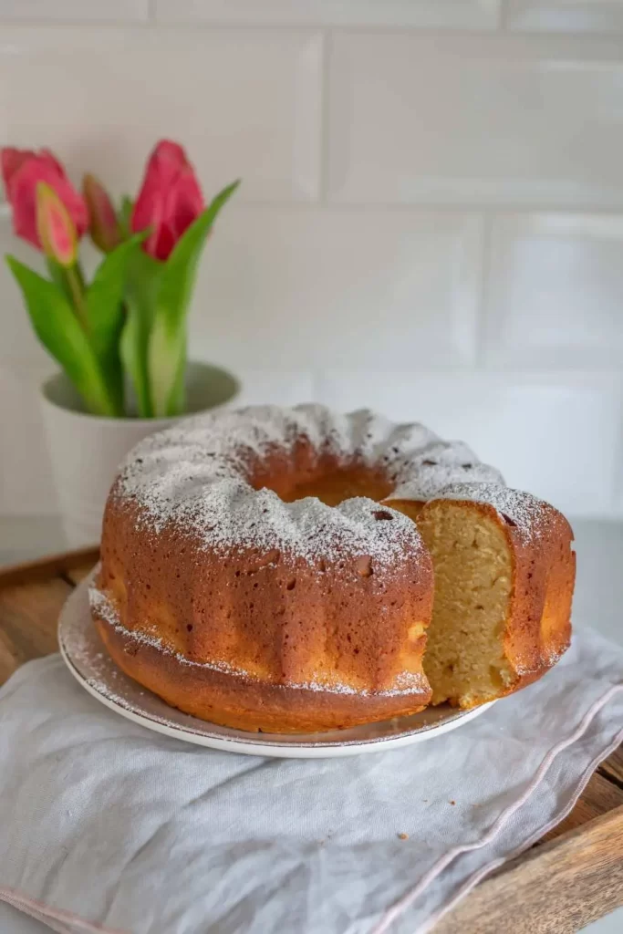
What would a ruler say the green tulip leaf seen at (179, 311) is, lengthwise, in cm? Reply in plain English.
around 14.8 cm
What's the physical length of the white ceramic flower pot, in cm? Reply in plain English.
Probably 12.4 cm.
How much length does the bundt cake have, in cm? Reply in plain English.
Estimated 23.5 cm.
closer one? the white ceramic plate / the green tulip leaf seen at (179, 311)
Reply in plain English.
Closer: the white ceramic plate
